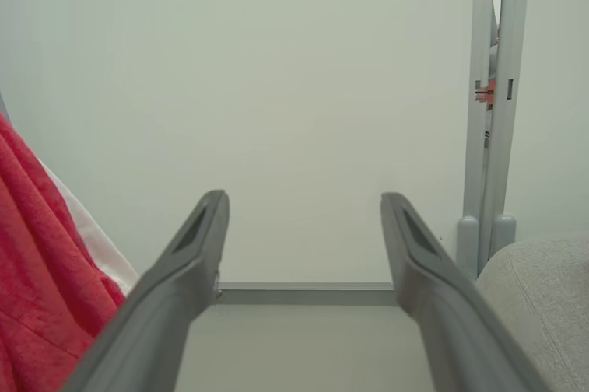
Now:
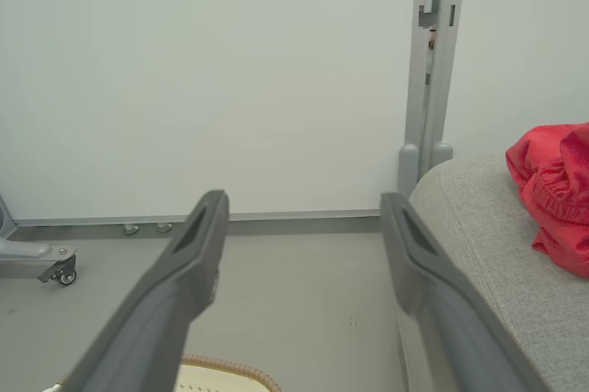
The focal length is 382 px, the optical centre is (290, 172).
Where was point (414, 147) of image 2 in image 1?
[473, 219]
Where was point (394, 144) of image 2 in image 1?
[450, 215]
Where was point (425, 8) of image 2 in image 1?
[481, 83]
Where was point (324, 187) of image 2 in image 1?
[378, 258]
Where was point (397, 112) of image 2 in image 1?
[455, 183]
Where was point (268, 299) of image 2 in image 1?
[320, 379]
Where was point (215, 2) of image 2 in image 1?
[272, 79]
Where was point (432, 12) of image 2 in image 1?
[488, 84]
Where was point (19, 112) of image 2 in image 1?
[85, 178]
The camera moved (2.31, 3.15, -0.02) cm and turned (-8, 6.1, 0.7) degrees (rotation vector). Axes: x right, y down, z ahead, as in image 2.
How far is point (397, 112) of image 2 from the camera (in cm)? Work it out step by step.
In image 1: (455, 183)
Lens distortion: small
Without the rotation = (455, 183) rotated by (8, -6.1, -0.7) degrees = (409, 128)
Shift in y = 128 − 112 = 16 px
Pixels from centre = 128 − 172 = -44 px
Depth = (focal length × move down − pixels from centre × move ahead) ÷ shift = (382 × 3.15 − (-44) × (-0.02)) ÷ 16 = (1203.3 − 0.88) ÷ 16 = 1202.42 ÷ 16 = 75.2 cm
